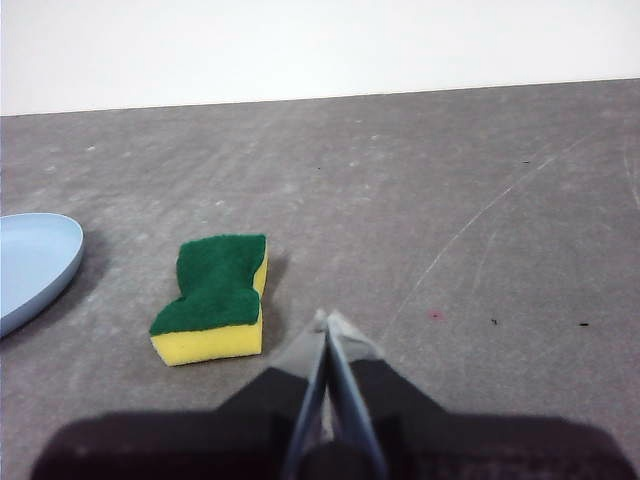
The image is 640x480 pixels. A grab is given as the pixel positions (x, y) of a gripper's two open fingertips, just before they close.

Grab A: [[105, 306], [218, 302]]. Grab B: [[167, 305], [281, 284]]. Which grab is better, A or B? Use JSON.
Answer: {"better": "B", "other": "finger_hits_object"}

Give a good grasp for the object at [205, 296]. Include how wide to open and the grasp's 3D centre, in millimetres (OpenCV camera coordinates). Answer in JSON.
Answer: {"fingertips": [[171, 294], [277, 306]], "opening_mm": 86, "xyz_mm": [-76, 44, 325]}

